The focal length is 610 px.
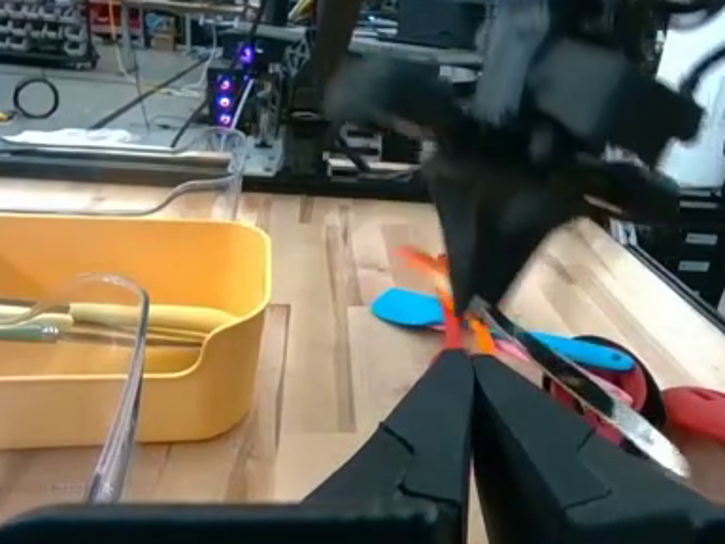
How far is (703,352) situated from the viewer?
0.471 meters

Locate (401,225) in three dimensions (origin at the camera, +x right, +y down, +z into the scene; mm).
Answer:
(42, -49, 646)

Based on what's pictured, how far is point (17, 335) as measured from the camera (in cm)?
29.7

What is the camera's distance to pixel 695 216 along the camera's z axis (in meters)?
0.798

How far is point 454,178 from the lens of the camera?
273 mm

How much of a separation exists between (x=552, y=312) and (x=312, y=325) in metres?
0.204

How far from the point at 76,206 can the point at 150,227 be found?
281mm

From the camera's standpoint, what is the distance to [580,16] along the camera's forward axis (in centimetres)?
24.2

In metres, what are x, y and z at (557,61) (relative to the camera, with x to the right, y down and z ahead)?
(0.079, -0.085, 0.240)

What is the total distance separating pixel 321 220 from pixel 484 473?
0.560m

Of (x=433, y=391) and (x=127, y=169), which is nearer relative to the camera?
(x=433, y=391)

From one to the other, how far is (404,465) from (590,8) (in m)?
0.235

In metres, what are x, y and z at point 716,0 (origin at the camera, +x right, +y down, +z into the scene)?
(0.133, -0.102, 0.218)

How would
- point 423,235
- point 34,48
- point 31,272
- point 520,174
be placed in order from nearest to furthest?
point 520,174
point 31,272
point 423,235
point 34,48

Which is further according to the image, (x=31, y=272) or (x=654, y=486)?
(x=31, y=272)

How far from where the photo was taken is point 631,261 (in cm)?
61.0

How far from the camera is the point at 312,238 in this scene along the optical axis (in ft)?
1.967

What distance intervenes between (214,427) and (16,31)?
14.248 feet

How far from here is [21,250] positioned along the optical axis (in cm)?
39.9

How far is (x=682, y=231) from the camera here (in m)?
0.806

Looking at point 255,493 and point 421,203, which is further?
point 421,203

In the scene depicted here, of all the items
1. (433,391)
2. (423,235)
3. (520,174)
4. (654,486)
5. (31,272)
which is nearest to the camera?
(654,486)

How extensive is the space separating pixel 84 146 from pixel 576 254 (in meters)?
0.569
